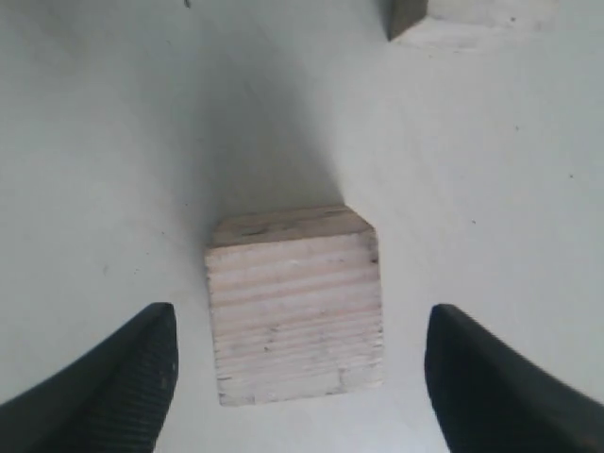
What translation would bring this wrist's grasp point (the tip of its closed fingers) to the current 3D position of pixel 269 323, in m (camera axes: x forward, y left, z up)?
(0.011, 0.008, -0.001)

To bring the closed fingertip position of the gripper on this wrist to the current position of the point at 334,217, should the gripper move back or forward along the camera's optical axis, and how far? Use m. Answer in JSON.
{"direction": "forward", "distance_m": 0.036}

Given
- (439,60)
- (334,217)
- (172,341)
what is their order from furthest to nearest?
(439,60), (334,217), (172,341)

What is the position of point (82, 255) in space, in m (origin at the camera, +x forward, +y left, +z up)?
(0.176, 0.082, -0.018)

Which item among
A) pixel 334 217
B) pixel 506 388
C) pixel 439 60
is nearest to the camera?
pixel 506 388

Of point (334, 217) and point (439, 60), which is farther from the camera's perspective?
point (439, 60)

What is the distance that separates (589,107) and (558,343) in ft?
0.322

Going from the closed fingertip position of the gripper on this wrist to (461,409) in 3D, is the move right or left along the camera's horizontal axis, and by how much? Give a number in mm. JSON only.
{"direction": "right", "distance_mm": 34}

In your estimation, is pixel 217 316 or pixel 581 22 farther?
pixel 581 22

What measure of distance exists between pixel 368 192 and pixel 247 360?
0.267 feet

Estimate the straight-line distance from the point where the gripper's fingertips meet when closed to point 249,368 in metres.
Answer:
0.023

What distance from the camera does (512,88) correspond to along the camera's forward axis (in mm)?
180

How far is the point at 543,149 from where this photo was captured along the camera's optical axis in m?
0.185

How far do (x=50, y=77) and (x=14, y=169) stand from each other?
36 millimetres

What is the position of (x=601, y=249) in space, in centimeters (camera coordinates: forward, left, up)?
(19.4, -12.4, -1.7)

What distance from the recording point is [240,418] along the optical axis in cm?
19.3

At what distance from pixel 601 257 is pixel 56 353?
22.2 centimetres

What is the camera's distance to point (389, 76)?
176 millimetres

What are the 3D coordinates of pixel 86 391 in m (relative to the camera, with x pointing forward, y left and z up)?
(0.077, 0.035, -0.030)

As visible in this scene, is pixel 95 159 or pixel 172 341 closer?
pixel 172 341

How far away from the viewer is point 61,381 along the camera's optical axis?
0.080 meters

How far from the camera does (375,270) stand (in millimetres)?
132

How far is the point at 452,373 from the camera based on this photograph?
0.103 metres

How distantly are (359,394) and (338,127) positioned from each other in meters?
0.111

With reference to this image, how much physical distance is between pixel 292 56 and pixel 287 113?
0.82 inches

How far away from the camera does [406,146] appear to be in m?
0.180

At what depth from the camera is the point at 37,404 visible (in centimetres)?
7.2
